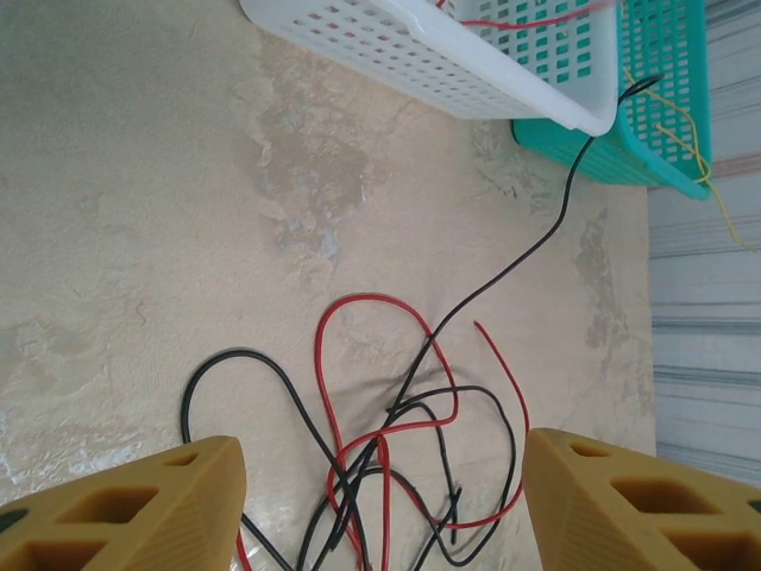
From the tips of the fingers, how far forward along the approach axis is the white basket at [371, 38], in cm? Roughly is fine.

19

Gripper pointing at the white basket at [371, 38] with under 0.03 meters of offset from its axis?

no

